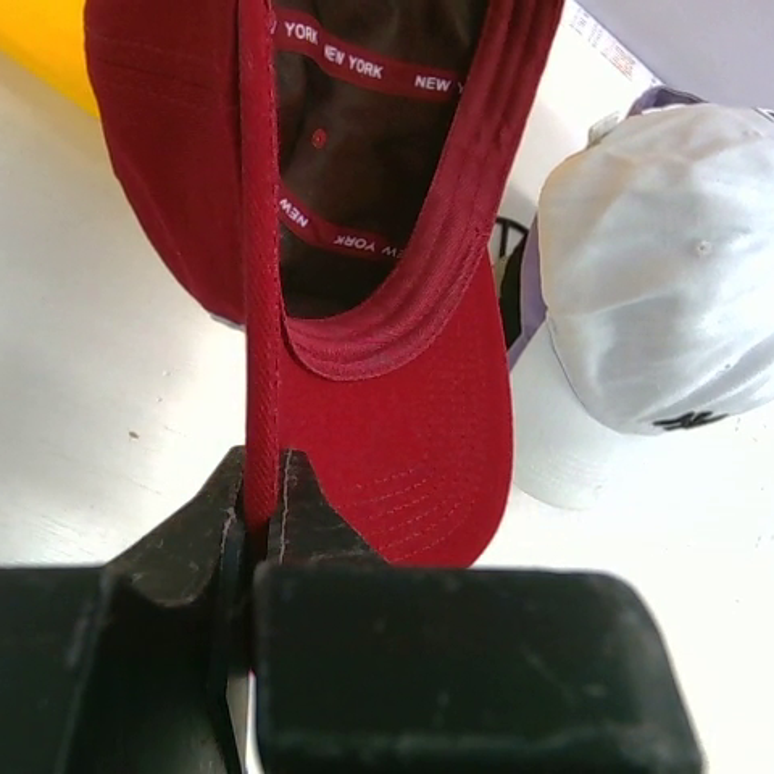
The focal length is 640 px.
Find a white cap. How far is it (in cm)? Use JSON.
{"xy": [681, 226], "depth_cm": 31.2}
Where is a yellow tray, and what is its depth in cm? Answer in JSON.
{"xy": [39, 33], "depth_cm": 34.6}
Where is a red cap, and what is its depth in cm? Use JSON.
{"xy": [387, 387], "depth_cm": 21.6}
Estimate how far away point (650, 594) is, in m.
0.623
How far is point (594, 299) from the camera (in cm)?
34.4
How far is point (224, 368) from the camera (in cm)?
46.0
